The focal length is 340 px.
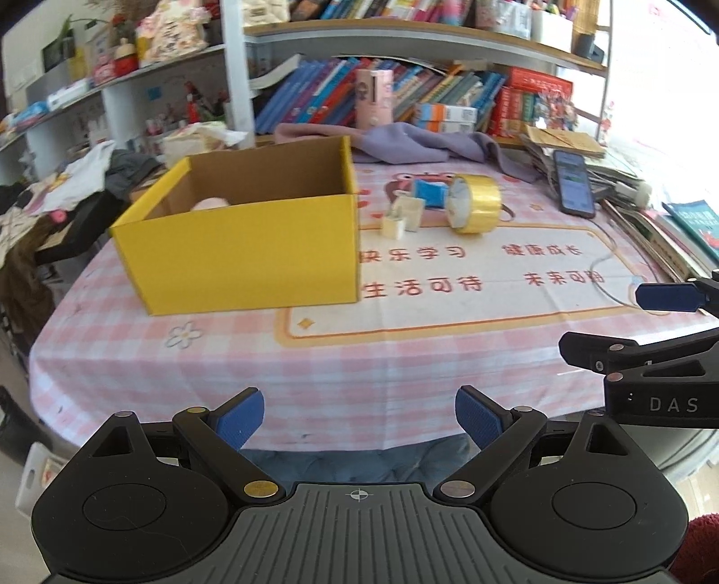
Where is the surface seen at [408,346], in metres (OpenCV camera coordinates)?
(0.042, 0.032, 0.297)

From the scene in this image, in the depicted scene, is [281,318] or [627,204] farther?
[627,204]

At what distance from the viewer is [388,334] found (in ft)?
1.012

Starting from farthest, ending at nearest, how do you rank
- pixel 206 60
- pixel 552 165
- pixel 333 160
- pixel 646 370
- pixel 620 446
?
pixel 206 60 → pixel 552 165 → pixel 333 160 → pixel 646 370 → pixel 620 446

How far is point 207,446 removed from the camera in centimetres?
7.5

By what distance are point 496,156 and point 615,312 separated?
48.9 centimetres

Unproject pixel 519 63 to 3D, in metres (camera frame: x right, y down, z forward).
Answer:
(0.487, -0.760, 0.738)

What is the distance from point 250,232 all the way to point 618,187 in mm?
680

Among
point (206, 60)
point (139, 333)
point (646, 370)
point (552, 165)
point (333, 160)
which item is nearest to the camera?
point (646, 370)

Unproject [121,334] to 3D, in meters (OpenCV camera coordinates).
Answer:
(-0.269, 0.027, 0.306)

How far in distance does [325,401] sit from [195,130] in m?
0.530

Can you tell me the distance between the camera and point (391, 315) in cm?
32.6

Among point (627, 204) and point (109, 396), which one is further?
point (627, 204)

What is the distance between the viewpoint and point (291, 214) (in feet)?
0.862

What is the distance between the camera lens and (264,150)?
41.1 centimetres

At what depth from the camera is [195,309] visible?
0.324 m

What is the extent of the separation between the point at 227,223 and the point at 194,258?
0.052 m

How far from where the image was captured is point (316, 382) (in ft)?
0.981

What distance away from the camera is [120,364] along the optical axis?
0.283 meters

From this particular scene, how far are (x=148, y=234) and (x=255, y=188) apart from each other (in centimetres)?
22.0

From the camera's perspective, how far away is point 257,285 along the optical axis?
0.311m

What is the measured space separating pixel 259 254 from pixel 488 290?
0.242 metres

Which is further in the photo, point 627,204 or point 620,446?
point 627,204
